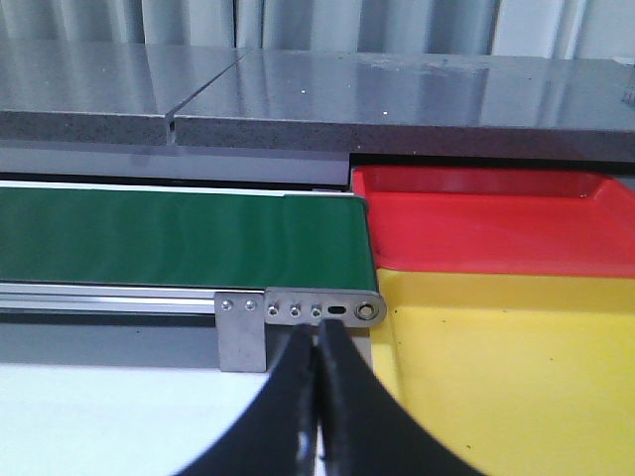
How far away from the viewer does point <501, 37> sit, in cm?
114.2 centimeters
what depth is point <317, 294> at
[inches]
12.7 inches
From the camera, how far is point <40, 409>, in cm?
32.0 centimeters
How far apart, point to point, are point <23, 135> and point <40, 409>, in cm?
41.3 centimeters
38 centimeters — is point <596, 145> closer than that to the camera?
no
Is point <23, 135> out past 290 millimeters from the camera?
yes
